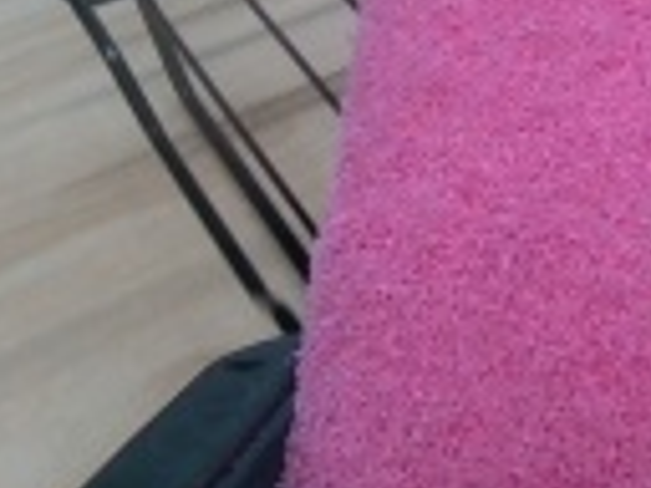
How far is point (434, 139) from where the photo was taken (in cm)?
8.6

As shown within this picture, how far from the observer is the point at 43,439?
0.753 feet

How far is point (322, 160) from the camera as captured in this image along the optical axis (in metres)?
0.27

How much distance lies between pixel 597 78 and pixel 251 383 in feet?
0.12

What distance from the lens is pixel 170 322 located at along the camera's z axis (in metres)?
0.24

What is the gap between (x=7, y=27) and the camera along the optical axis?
1.087 feet

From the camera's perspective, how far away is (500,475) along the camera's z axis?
69 mm

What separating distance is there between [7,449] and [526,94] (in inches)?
6.67

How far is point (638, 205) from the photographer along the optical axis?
7.8 cm

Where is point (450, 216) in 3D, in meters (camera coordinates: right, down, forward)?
(0.009, -0.002, 0.081)

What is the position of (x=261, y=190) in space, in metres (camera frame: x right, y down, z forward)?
(-0.013, -0.012, 0.267)

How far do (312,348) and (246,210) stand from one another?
18.3 centimetres

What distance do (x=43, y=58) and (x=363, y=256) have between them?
0.25 meters

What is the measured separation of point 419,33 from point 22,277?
18.6 centimetres

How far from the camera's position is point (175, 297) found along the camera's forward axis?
24.8 cm

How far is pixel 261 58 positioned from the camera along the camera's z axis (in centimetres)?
30.2

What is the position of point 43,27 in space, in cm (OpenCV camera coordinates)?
(-7.1, -5.6, 32.9)
